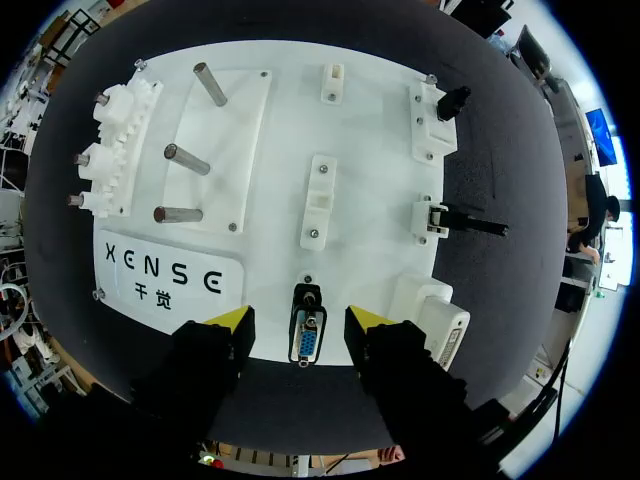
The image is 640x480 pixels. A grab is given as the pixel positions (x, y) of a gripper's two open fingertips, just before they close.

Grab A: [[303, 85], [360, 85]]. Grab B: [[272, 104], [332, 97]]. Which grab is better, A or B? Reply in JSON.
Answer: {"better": "A", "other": "slips"}

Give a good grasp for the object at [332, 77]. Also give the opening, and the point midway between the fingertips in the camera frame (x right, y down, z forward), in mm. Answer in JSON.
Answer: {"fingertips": [[308, 77], [355, 83]], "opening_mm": 35, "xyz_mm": [17, -112, 124]}

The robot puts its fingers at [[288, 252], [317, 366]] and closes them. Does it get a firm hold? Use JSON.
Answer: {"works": true}

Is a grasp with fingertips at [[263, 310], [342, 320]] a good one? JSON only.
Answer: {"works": true}

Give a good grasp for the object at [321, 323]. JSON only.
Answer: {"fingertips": [[270, 314], [335, 317]]}

